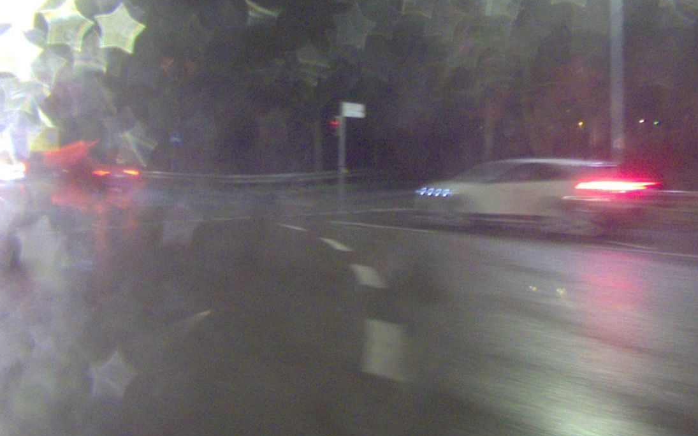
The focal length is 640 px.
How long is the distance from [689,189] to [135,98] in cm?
3822

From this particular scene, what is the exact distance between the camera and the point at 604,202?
38.1 ft

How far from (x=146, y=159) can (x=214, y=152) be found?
47.2ft

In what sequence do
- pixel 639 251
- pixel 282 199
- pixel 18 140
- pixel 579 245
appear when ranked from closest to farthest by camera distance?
pixel 639 251 < pixel 579 245 < pixel 282 199 < pixel 18 140

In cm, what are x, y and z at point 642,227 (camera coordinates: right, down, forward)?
(500, 14, 1132)

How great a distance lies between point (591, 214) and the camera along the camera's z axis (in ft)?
38.7

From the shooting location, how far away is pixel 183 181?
28.5 m

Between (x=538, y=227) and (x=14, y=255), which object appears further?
(x=538, y=227)

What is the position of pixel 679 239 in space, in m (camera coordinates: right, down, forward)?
(5.51, 0.32, 11.14)

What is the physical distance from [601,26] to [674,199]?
2290 centimetres

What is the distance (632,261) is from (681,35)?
955 inches

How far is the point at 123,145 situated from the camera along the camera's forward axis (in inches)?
1825

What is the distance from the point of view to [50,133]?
184 ft

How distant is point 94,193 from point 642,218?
18.6m

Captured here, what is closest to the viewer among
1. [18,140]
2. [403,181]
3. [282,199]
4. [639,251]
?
[639,251]

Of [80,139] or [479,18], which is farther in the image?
[80,139]

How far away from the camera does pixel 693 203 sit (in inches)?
450

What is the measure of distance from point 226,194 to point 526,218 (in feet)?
51.9

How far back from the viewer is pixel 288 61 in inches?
1044

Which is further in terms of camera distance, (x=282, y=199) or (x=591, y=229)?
(x=282, y=199)

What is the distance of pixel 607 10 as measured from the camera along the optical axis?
1085 inches

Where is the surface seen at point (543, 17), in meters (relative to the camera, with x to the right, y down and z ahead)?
(7.75, -7.79, 25.34)

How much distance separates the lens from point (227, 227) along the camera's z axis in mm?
13616
